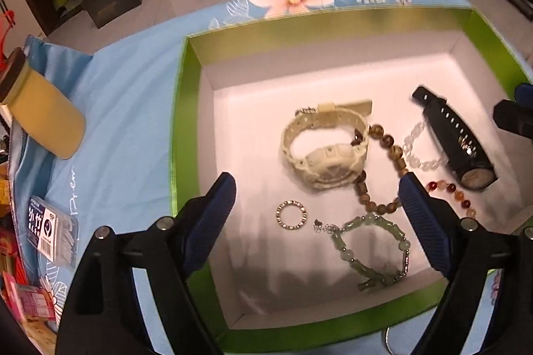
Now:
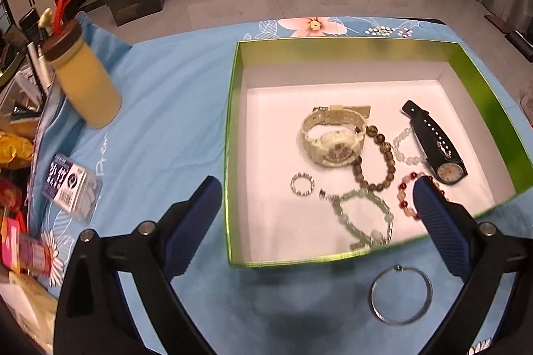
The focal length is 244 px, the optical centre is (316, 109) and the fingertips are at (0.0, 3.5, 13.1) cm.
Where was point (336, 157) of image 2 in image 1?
[331, 177]
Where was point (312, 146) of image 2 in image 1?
[298, 169]
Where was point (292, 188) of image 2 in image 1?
[279, 221]
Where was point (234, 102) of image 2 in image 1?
[186, 115]
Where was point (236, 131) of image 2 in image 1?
[195, 152]
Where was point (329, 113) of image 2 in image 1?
[317, 115]
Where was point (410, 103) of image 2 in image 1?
[422, 89]
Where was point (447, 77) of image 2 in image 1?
[463, 49]
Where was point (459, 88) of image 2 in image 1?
[478, 62]
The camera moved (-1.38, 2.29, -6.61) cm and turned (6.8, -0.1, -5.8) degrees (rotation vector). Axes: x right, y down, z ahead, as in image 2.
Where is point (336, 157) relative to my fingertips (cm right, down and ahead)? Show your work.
Same point in image 1: (331, 177)
Lens distortion: small
Corrected for the turn = (331, 177) rotated by (-6.8, 0.1, 5.8) degrees = (323, 211)
Shift in y = 211 − 157 = 54 px
Pixels from centre = 211 − 109 = 102 px
Depth = (focal length × move down − pixels from centre × move ahead) ÷ shift = (244 × 2.29 − 102 × (-6.61)) ÷ 54 = (558.76 − (-674.22)) ÷ 54 = 1232.98 ÷ 54 = 22.8 cm
Right of the camera = (x − centre x) × depth ÷ focal length = (336 − 316) × 22.8 ÷ 244 = 1.9 cm
Down from the camera = (y − centre y) × depth ÷ focal length = (157 − 109) × 22.8 ÷ 244 = 4.5 cm
From the fingertips = (right, down, depth) − fingertips = (1.9, 4.5, 22.8) − (0.0, 3.5, 13.1) = (1.9, 1.0, 9.7) cm
Between the fingers? no
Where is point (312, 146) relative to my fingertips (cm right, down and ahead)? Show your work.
Same point in image 1: (298, 169)
Lens distortion: small
Corrected for the turn = (298, 169) rotated by (-6.8, 0.1, 5.8) degrees = (290, 198)
Shift in y = 198 − 146 = 52 px
Pixels from centre = 198 − 109 = 89 px
Depth = (focal length × move down − pixels from centre × move ahead) ÷ shift = (244 × 2.29 − 89 × (-6.61)) ÷ 52 = (558.76 − (-588.29)) ÷ 52 = 1147.05 ÷ 52 = 22.1 cm
Right of the camera = (x − centre x) × depth ÷ focal length = (312 − 316) × 22.1 ÷ 244 = -0.4 cm
Down from the camera = (y − centre y) × depth ÷ focal length = (146 − 109) × 22.1 ÷ 244 = 3.4 cm
From the fingertips = (right, down, depth) − fingertips = (-0.4, 3.4, 22.1) − (0.0, 3.5, 13.1) = (-0.4, -0.1, 9.0) cm
Between the fingers? no
